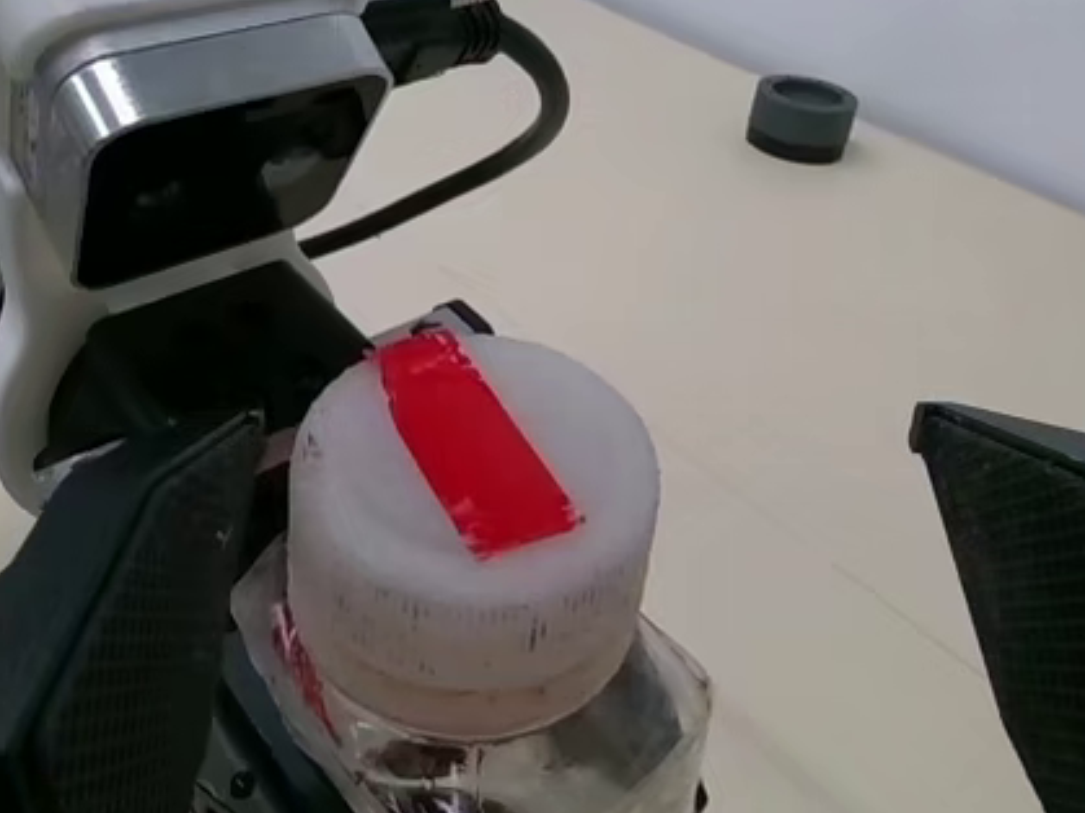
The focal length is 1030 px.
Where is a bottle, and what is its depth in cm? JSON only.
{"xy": [454, 643], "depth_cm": 9.8}
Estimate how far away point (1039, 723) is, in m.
0.081
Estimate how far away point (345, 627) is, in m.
0.102
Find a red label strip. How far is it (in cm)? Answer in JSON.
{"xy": [482, 467], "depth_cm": 10.4}
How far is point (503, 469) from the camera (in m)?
0.104
